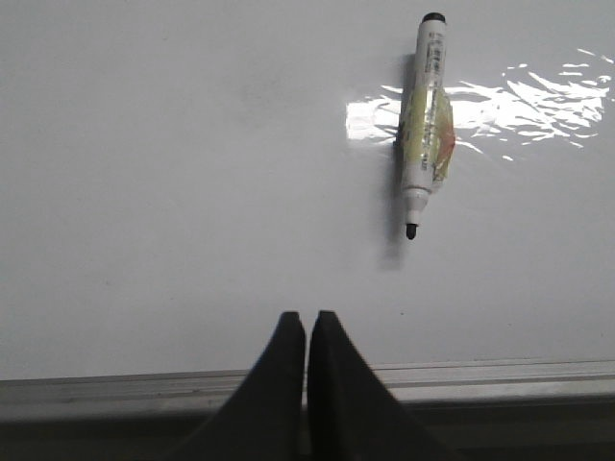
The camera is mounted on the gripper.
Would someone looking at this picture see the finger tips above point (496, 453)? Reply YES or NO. YES
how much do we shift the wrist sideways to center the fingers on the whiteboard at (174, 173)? 7.1 centimeters left
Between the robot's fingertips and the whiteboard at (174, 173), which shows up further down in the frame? the robot's fingertips
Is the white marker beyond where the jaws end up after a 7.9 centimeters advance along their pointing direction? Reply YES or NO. YES
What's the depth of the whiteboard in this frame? roughly 26.2 centimeters
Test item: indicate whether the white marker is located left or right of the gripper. right
